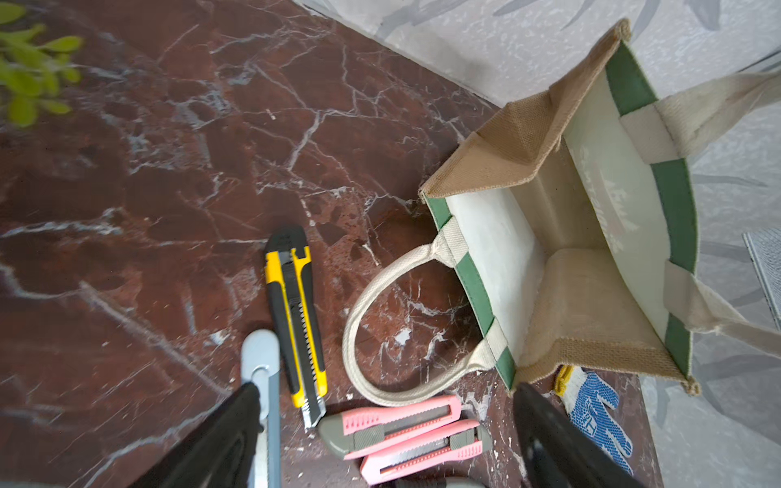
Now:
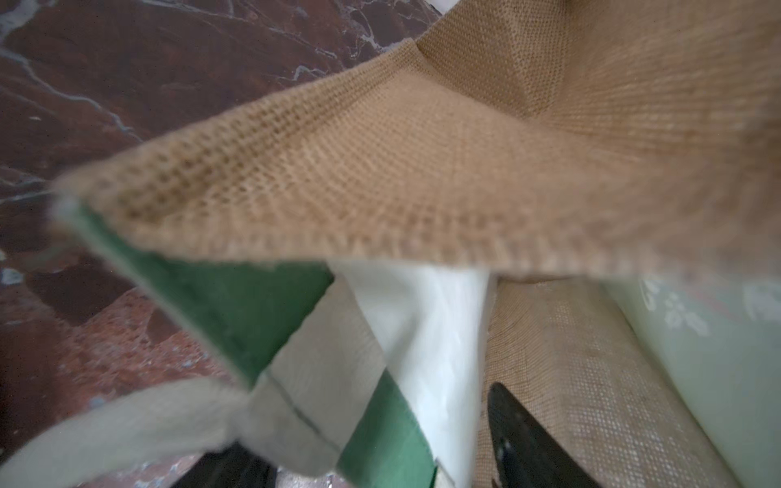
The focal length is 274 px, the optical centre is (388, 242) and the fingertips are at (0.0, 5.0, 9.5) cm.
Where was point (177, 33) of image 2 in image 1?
[358, 127]
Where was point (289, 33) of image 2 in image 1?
[400, 120]
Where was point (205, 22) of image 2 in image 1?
[367, 121]
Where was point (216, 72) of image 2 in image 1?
[372, 142]
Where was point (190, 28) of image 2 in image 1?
[362, 124]
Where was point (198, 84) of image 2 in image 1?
[365, 148]
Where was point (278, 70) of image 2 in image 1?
[396, 139]
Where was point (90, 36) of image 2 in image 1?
[331, 132]
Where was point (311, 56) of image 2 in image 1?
[410, 131]
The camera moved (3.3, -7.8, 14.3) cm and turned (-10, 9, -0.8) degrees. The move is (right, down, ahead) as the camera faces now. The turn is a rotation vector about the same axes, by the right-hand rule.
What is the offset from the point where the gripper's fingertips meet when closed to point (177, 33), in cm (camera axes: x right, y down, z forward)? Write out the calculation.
In image 1: (358, 127)
Lens distortion: small
With the camera's turn undone = (358, 127) rotated by (10, -9, 0.8) degrees = (310, 60)
Disparity in x = 310 − 177 = 133 px
Pixels from centre = 310 − 388 = -78 px
Depth = (focal length × move right − pixels from centre × move ahead) ÷ disparity = (274 × 3.3 − (-78) × 14.3) ÷ 133 = (904.2 − (-1115.4)) ÷ 133 = 2019.6 ÷ 133 = 15.2 cm
Right of the camera ≈ -11.8 cm
Down from the camera ≈ -10.9 cm
Offset = (right, down, depth) − fingertips = (-11.8, -10.9, 15.2) − (0.0, 5.0, 9.5) = (-11.8, -15.9, 5.7) cm
Between the fingers? no
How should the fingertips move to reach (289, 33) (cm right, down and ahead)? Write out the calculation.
In image 1: (400, 120)
Lens distortion: small
With the camera's turn undone = (400, 120) rotated by (10, -9, 0.8) degrees = (358, 56)
Disparity in x = 358 − 289 = 69 px
Pixels from centre = 358 − 388 = -30 px
Depth = (focal length × move right − pixels from centre × move ahead) ÷ disparity = (274 × 3.3 − (-30) × 14.3) ÷ 69 = (904.2 − (-429)) ÷ 69 = 1333.2 ÷ 69 = 19.3 cm
Right of the camera ≈ -7.1 cm
Down from the camera ≈ -13.9 cm
Offset = (right, down, depth) − fingertips = (-7.1, -13.9, 19.3) − (0.0, 5.0, 9.5) = (-7.1, -18.9, 9.8) cm
Between the fingers? no
